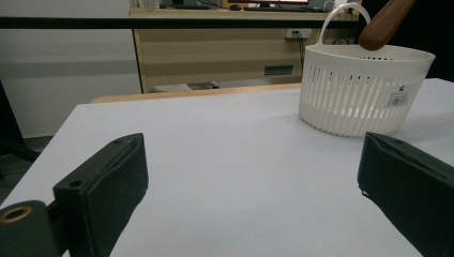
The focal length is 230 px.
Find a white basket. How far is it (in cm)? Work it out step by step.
Location: (361, 82)
Endpoints: (306, 50), (411, 103)
Size in the image = √((411 − 306)² + (103 − 50)²) = 118 px
Physical size ≈ 14.6 cm
Depth = focal length × physical size / size in the image = 230 × 14.6 / 118 = 28.5 cm
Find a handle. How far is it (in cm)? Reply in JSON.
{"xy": [334, 12], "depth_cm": 32.8}
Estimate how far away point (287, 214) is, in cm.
18.9
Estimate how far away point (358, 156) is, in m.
0.27
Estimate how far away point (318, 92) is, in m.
0.30
